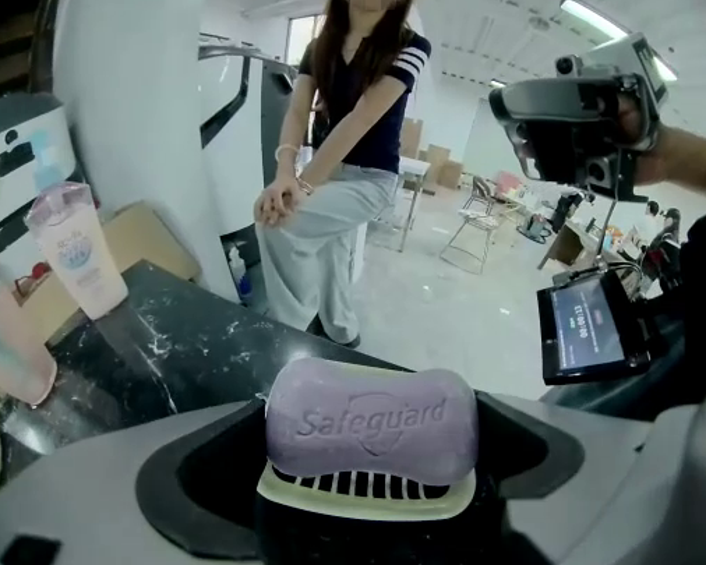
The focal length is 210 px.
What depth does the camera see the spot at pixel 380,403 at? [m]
0.083 m
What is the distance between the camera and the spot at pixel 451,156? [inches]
187.3 in
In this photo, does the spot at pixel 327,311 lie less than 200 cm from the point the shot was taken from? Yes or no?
yes
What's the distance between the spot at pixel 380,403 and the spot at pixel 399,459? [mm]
27 mm
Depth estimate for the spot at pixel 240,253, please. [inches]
38.0 in
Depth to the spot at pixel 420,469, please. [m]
0.068 m
